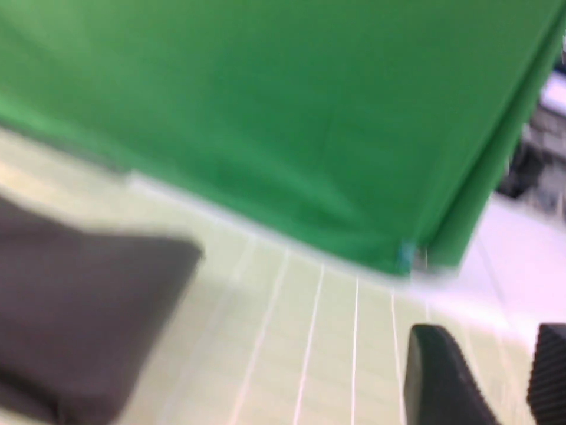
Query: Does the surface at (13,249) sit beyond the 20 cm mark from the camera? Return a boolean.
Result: true
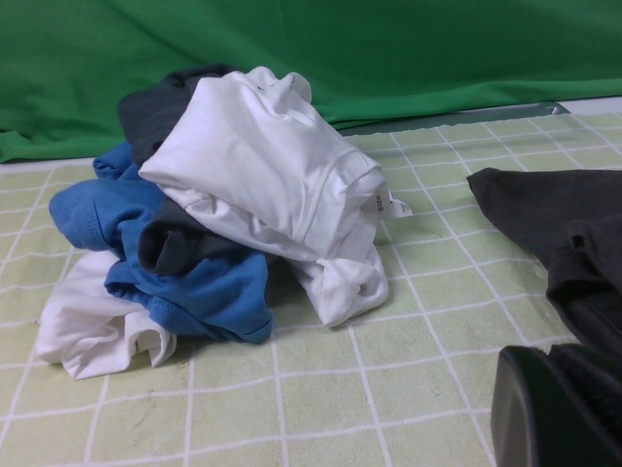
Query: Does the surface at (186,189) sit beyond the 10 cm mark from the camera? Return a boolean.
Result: true
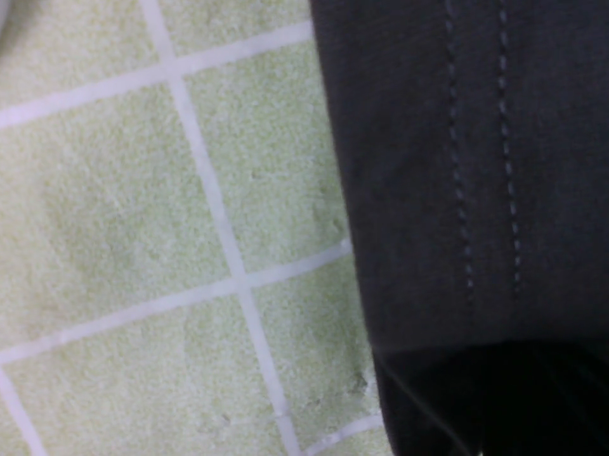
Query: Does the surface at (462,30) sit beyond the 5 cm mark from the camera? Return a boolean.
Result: true
